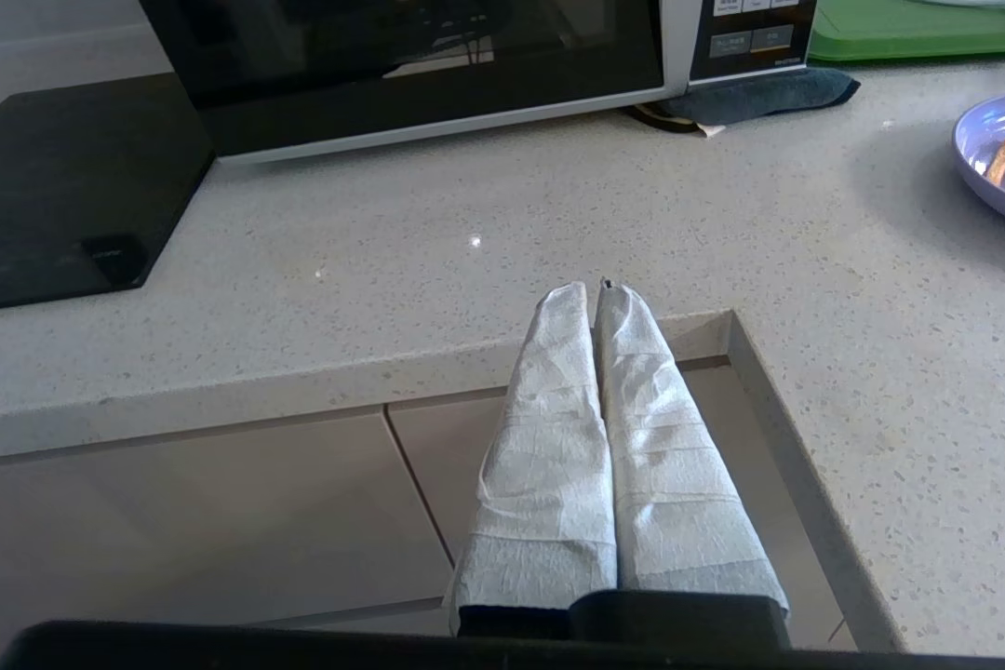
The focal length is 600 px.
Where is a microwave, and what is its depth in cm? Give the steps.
Position in the image: (314, 75)
Edges: (180, 80), (722, 80)
Size in pixels = 722 - 180 = 542 px
Real size ≈ 41.2 cm
Distance = focal length * real size / size in pixels = 600 * 41.2 / 542 = 45.6 cm
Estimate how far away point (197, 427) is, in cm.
34.8
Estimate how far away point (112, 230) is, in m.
0.468
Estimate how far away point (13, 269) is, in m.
0.446
